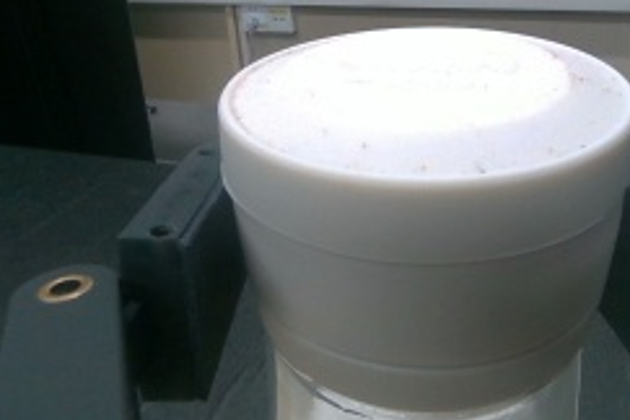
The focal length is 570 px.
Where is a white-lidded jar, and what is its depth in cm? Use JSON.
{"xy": [431, 141], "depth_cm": 6.3}
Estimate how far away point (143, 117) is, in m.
1.546
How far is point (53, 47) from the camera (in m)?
1.526
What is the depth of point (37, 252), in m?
0.292
